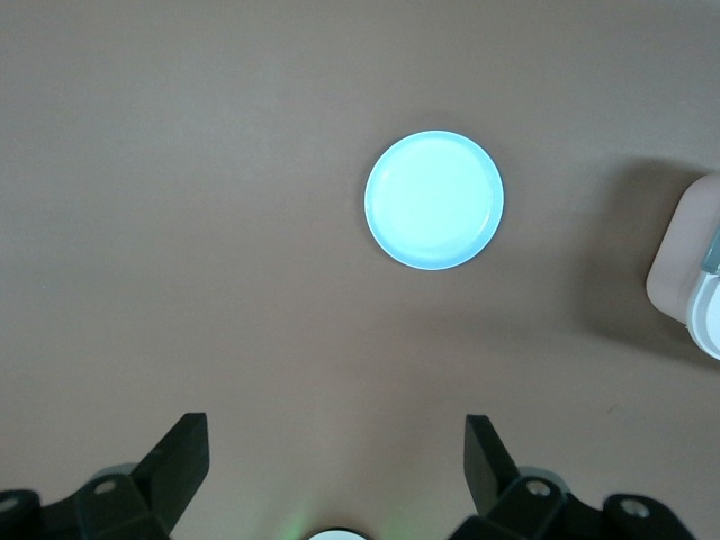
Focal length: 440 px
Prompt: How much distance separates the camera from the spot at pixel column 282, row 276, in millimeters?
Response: approximately 640 mm

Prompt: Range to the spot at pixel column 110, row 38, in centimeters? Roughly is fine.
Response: approximately 59 cm

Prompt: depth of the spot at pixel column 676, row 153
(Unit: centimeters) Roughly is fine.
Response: approximately 57 cm

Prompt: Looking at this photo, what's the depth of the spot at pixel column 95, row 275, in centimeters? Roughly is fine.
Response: approximately 66 cm

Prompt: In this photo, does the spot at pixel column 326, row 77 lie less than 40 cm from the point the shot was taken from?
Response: no

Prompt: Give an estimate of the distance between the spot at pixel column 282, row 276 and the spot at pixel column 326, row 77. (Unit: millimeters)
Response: approximately 282 mm

